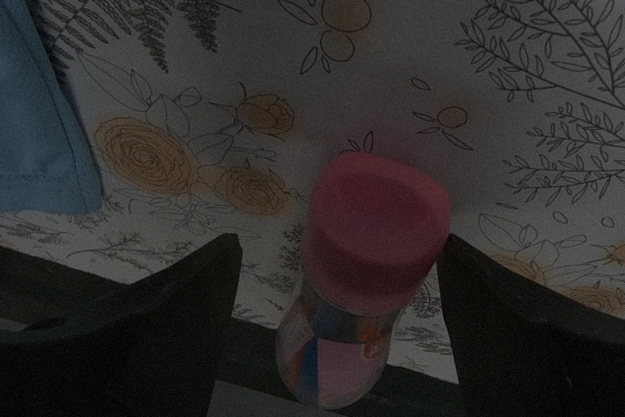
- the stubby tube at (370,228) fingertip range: 2.9 cm
